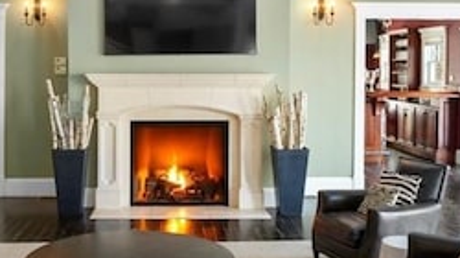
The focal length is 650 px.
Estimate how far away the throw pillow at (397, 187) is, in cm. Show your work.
Opposite edges: (378, 183), (422, 183)
True size ~ 30.0 cm
Apparent size = 422 - 378 = 44 px
Depth = focal length * true size / apparent size = 650 * 30.0 / 44 = 443.2 cm
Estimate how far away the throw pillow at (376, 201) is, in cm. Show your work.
Opposite edges: (359, 207), (398, 195)
True size ~ 27.9 cm
Apparent size = sqrt((398 - 359)**2 + (207 - 195)**2) = 41 px
Depth = focal length * true size / apparent size = 650 * 27.9 / 41 = 442.3 cm
